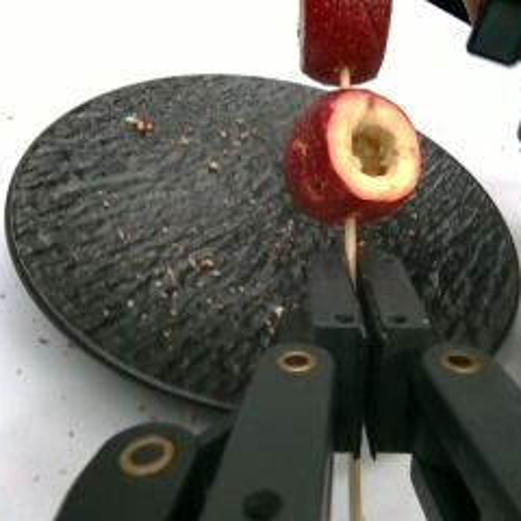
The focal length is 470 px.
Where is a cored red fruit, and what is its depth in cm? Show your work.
Position in the image: (350, 159)
Opposite edges: (285, 156), (420, 156)
Span in the image = 420 - 285 = 135 px
Actual span ≈ 2.7 cm
Distance = focal length × actual span / span in the image = 470 × 2.7 / 135 = 9.4 cm
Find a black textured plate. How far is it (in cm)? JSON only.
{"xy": [161, 239], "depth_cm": 18.3}
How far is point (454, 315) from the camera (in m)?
0.180
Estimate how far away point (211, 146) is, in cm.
23.4
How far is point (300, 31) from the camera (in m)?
0.105
